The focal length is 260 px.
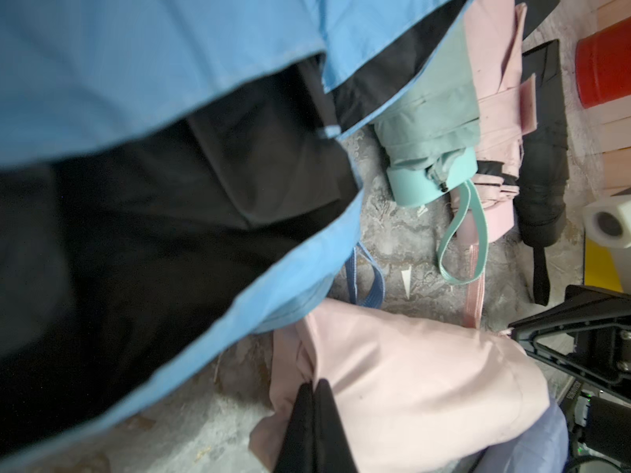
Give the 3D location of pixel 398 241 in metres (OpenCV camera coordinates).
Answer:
(0.052, 0.003, 0.168)

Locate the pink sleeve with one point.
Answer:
(414, 369)

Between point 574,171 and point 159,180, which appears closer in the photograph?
point 159,180

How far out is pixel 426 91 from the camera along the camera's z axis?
0.12m

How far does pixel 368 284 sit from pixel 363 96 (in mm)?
92

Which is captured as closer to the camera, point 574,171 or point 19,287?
point 19,287

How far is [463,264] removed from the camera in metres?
0.21

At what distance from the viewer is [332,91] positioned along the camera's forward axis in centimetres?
10.8

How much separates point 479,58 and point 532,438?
27.6cm

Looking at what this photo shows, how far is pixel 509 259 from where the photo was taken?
10.03 inches

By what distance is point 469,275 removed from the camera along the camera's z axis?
0.21 meters

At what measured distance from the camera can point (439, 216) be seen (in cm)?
19.2

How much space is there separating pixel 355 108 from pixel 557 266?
1.219 ft

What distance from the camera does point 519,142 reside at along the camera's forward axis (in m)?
0.18

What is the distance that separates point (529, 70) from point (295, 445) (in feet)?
0.88

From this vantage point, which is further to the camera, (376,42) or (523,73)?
(523,73)

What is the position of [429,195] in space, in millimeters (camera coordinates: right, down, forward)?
(62, -21, 145)

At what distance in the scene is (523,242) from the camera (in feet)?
0.89
